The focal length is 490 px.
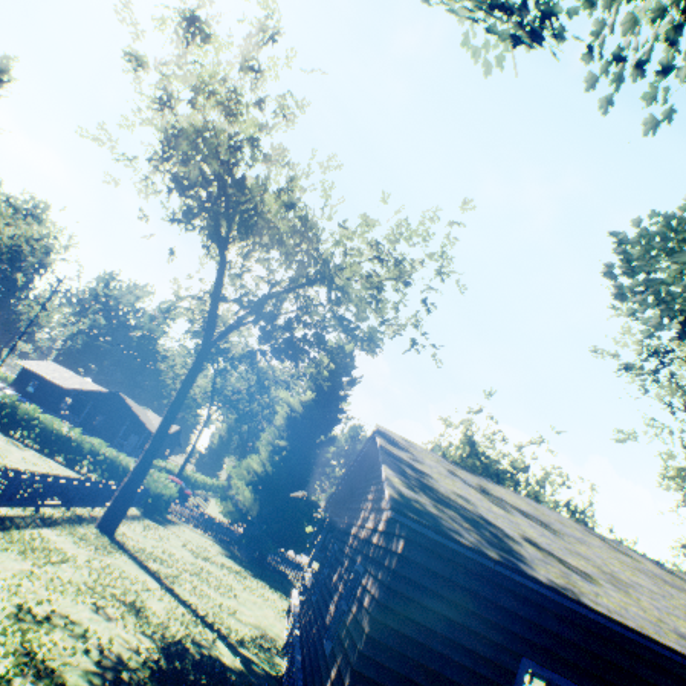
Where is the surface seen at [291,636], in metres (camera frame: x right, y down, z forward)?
(-1.69, 9.34, 15.35)

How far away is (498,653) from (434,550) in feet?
5.09

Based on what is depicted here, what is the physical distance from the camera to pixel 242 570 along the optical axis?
960 inches

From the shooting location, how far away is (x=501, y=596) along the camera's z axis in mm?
7168

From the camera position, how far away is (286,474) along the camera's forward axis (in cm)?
3044

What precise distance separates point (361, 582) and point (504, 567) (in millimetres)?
3432

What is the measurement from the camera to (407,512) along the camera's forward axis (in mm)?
6135

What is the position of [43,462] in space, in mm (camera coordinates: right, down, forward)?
(-17011, 6769, 26574)

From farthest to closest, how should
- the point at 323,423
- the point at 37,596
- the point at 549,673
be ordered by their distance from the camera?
the point at 323,423, the point at 37,596, the point at 549,673

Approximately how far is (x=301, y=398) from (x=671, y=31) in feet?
88.7

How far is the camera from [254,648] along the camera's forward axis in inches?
538

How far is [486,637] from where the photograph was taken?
6.97 m

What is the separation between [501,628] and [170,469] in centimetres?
4841

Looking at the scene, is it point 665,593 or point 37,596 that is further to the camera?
point 37,596

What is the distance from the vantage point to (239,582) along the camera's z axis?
71.6 feet

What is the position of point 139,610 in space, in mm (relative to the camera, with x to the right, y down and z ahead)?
(-5190, 6803, 12034)

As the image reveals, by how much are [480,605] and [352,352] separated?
89.4 feet

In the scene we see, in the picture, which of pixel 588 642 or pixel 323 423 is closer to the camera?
pixel 588 642

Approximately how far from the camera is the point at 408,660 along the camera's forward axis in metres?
6.76

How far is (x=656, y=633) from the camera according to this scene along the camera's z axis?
6.20m

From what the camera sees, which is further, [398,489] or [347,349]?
[347,349]

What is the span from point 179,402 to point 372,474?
978 cm

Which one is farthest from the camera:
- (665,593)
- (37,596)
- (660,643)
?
(37,596)
